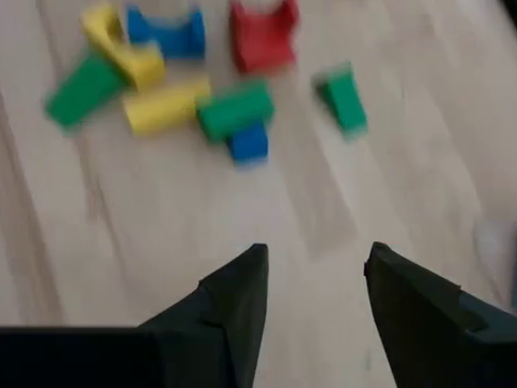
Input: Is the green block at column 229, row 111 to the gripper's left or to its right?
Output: left
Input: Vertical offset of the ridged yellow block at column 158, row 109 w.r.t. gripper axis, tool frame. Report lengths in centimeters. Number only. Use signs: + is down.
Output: -2.2
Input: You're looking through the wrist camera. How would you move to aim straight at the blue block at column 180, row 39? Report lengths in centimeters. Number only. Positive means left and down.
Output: [10.6, -7.6]
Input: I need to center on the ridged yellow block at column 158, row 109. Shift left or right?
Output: left
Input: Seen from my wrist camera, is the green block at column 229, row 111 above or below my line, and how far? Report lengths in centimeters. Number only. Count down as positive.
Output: -2.0
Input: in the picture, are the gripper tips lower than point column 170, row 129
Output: yes
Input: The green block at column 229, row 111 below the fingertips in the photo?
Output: no
